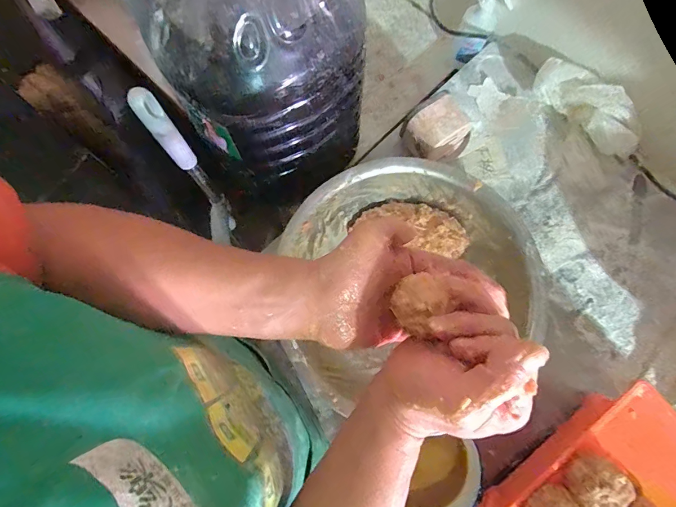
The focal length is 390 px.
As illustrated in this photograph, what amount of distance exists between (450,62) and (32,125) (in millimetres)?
879

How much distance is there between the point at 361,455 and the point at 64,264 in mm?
255

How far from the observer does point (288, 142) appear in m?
0.50

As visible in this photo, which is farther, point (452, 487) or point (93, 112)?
point (93, 112)

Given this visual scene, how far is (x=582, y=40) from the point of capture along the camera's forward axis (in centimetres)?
62.7

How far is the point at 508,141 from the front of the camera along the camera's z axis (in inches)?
26.47

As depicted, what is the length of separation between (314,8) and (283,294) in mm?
282

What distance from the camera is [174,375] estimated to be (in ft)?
0.81

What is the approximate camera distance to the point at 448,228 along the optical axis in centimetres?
58.0

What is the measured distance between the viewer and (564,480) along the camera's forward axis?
426 mm

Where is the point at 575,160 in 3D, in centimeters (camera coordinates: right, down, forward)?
(40.8, -16.0, 66.5)

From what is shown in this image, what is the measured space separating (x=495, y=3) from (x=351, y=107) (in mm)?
343

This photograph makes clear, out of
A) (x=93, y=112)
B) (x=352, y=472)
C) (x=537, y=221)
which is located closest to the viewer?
(x=352, y=472)

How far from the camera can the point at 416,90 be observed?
748 mm

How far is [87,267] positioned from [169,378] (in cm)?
11.4

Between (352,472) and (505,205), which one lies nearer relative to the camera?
(352,472)

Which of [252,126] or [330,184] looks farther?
[330,184]

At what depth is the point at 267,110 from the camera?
0.42 metres

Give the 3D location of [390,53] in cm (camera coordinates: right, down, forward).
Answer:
(10.3, -39.4, 76.3)

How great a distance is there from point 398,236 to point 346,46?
23.0cm

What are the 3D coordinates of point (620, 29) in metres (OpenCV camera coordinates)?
(0.431, -0.342, 0.590)

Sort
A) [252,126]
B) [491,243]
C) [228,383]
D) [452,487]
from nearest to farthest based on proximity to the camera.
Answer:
[228,383]
[252,126]
[452,487]
[491,243]

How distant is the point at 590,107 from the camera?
0.61 metres
